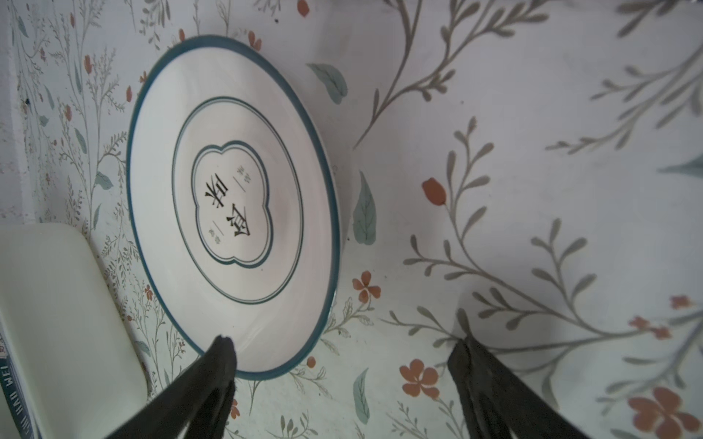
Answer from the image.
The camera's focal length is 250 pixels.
<question>Which is farther away in this picture, the point at (328, 265) or the point at (101, 369)?</question>
<answer>The point at (101, 369) is farther.</answer>
<question>I'd like to know the distance between the point at (482, 146) and the point at (328, 265).</question>
<answer>81 mm or so.</answer>
<question>Depth to the point at (92, 230), please.</question>
<answer>The point at (92, 230) sits about 272 mm away.</answer>
<question>I'm checking: the point at (482, 146) further than 50 mm from the camera? Reply YES or NO.</question>
<answer>YES.</answer>
